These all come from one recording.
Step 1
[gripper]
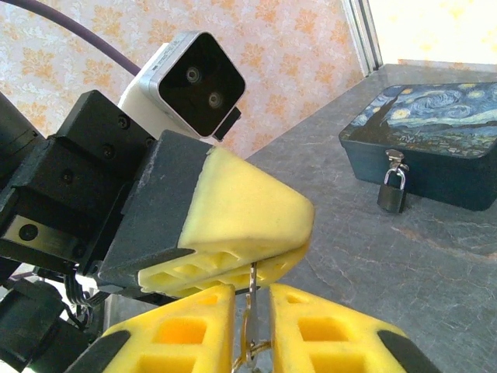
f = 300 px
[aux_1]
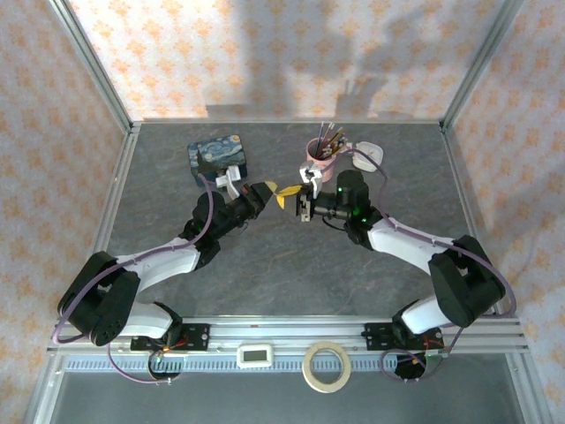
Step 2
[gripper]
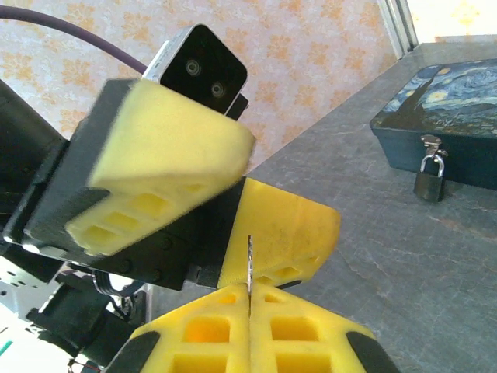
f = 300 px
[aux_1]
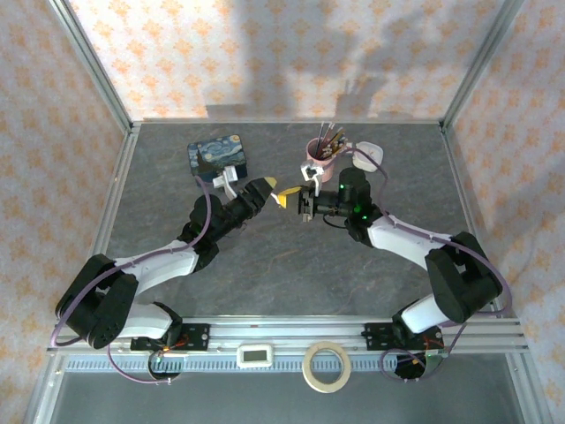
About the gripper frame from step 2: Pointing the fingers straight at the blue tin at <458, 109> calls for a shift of 216 millimetres right and 5 millimetres up.
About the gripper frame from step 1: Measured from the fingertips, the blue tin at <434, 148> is 289 millimetres away.
